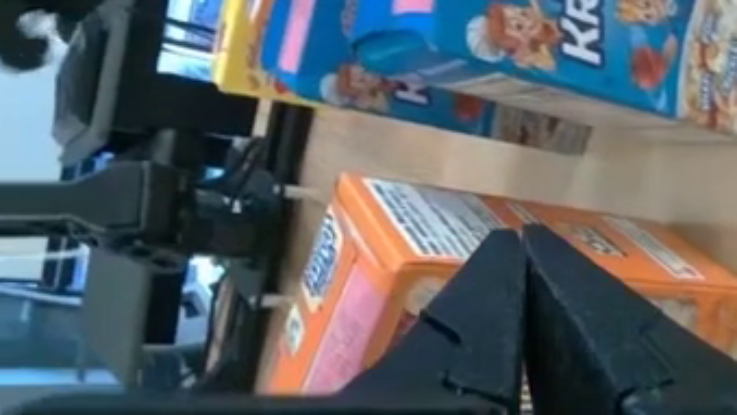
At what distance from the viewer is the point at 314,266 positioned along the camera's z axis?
17.8 cm

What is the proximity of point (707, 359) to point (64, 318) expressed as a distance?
226.2 cm

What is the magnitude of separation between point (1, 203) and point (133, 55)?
447 millimetres

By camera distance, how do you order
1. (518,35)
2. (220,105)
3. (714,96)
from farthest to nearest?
(220,105)
(714,96)
(518,35)

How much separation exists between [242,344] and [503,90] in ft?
1.962

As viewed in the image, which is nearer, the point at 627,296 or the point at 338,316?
the point at 627,296

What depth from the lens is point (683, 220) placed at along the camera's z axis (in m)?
0.229

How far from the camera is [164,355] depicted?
1.048 metres

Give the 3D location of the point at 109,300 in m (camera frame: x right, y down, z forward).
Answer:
(-0.418, 0.149, 1.230)

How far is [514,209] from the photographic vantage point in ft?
0.646

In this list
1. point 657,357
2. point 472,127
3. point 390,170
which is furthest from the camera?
point 390,170

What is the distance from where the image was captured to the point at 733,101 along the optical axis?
188 millimetres

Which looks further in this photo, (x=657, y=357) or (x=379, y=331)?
(x=379, y=331)

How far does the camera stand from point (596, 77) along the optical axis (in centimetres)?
16.6

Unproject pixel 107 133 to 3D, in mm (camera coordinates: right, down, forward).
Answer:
(-359, -106, 1022)

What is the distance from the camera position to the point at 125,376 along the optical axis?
106.2 centimetres

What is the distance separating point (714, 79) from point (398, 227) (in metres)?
0.099

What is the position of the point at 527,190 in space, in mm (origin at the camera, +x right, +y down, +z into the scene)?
(71, -8, 310)

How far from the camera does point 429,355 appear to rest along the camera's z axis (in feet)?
0.221

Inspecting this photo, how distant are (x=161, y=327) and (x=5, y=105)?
95.71 inches

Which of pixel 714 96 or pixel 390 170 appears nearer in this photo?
pixel 714 96

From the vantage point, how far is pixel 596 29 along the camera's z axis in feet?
0.539

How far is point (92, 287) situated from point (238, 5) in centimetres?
104.0
